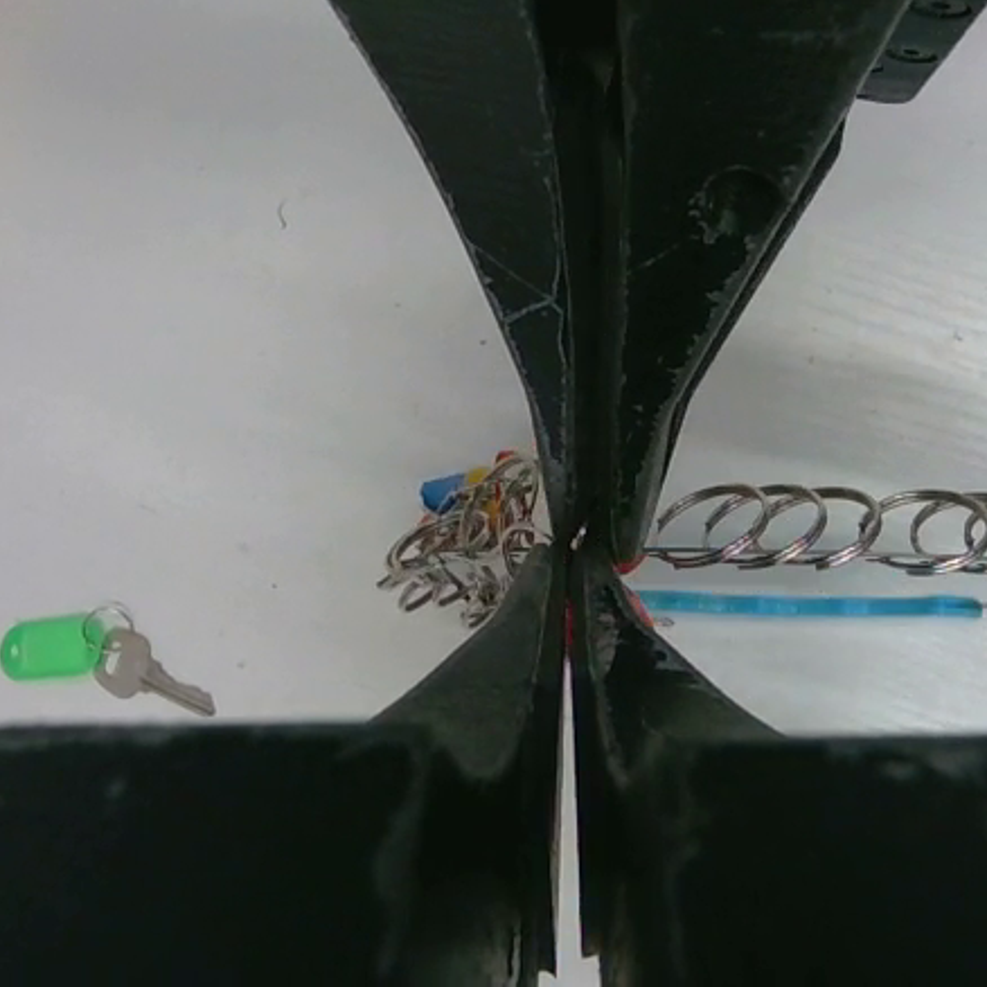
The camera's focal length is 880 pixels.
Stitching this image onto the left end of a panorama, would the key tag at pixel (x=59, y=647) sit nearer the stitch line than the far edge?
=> no
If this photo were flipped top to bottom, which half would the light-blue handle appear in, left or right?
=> right
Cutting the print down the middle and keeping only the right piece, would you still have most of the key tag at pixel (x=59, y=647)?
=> no
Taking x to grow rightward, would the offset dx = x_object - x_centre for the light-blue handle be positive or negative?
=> positive
